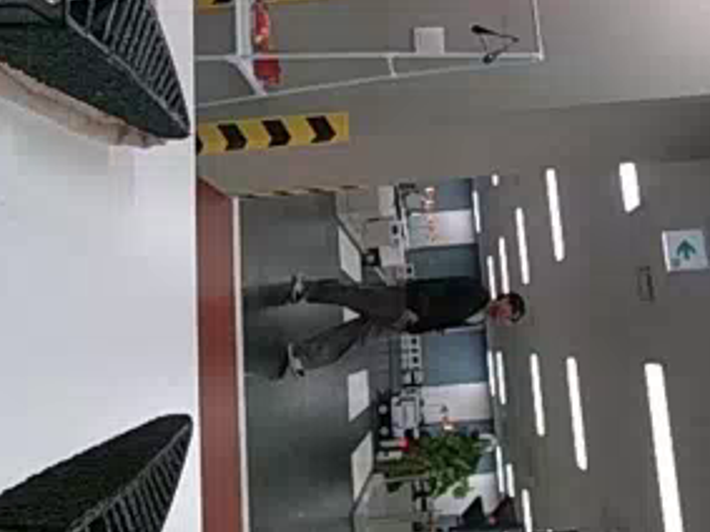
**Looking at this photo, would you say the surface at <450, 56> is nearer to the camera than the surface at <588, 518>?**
yes

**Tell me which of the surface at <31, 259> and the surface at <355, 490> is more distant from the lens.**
the surface at <355, 490>

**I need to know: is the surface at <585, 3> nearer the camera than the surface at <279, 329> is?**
yes

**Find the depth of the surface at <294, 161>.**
2.62 metres

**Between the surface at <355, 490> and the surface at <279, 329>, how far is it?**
3.31 metres

